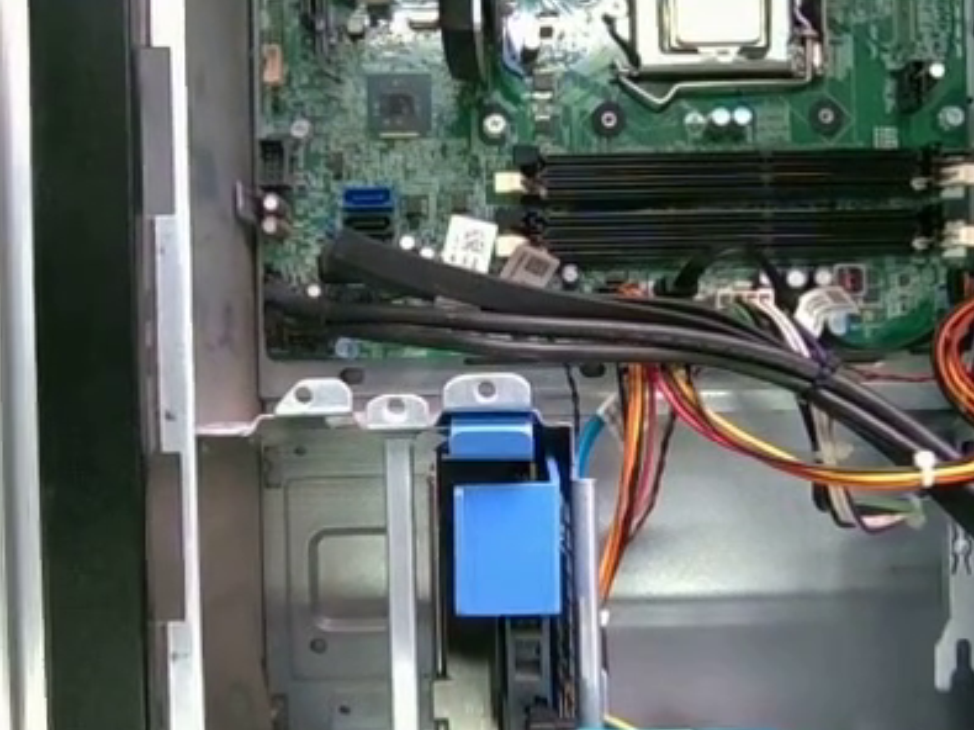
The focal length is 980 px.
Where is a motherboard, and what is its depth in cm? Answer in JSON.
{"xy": [585, 50], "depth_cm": 33.3}
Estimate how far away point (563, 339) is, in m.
0.26
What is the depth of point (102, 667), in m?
0.17
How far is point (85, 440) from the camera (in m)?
0.17
